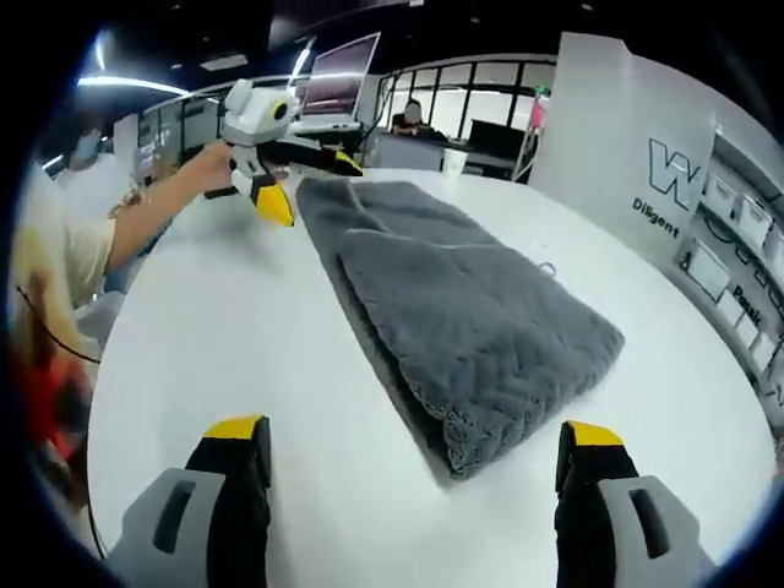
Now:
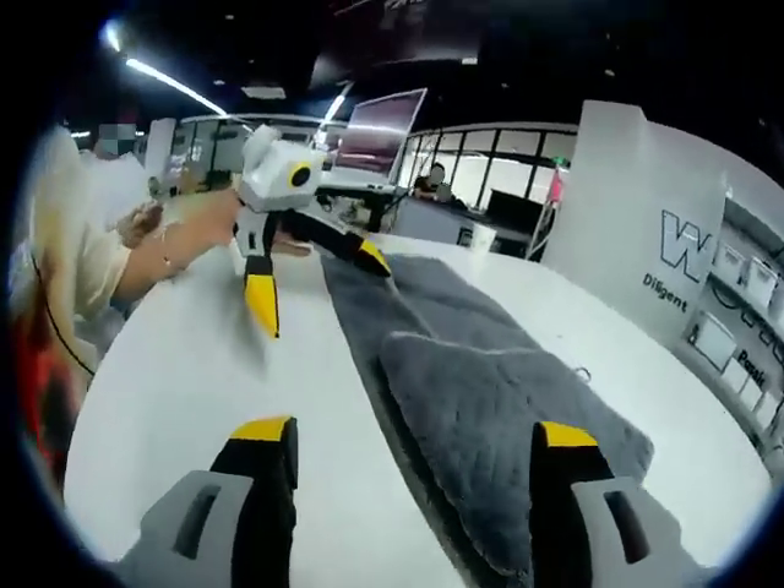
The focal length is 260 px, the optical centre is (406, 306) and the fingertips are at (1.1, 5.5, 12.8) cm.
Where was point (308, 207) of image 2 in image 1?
[286, 136]
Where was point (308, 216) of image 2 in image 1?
[287, 143]
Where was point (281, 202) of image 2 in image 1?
[266, 135]
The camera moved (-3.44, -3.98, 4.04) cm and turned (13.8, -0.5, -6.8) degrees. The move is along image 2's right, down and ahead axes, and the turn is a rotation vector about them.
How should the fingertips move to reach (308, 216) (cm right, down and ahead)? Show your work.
In image 1: (287, 143)
Lens distortion: too large to triangulate
Depth by eye ≈ 26.5 cm
Right of the camera ≈ -11.0 cm
Down from the camera ≈ -10.1 cm
Offset = (right, down, depth) − fingertips = (-11.0, -10.1, 26.5) − (1.1, 5.5, 12.8) = (-12.1, -15.6, 13.7) cm
Between the fingers? no
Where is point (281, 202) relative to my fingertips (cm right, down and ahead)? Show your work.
In image 1: (266, 135)
Lens distortion: too large to triangulate
Depth by eye ≈ 22.5 cm
Right of the camera ≈ -12.6 cm
Down from the camera ≈ -10.4 cm
Offset = (right, down, depth) − fingertips = (-12.6, -10.4, 22.5) − (1.1, 5.5, 12.8) = (-13.7, -15.9, 9.7) cm
Between the fingers? no
